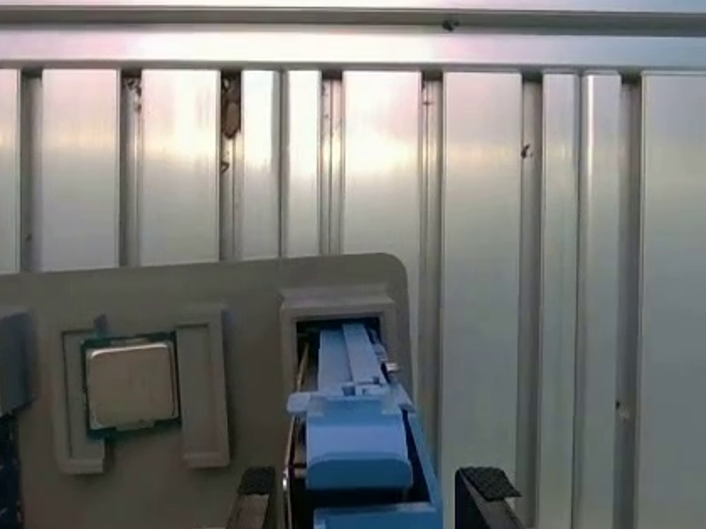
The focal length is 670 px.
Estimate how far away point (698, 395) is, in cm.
26.7
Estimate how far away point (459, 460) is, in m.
0.267
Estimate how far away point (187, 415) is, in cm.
25.0
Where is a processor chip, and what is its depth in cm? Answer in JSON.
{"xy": [132, 395], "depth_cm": 24.8}
